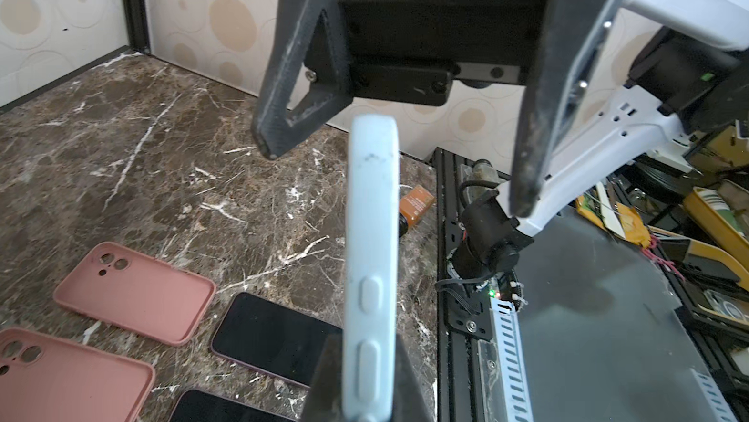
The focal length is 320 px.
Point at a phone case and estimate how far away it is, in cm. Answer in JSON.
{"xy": [123, 289], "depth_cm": 36.7}
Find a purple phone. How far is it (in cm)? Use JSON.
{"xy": [266, 336], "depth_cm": 37.5}
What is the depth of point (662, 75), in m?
0.335
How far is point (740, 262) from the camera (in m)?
1.007
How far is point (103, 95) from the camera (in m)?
0.566
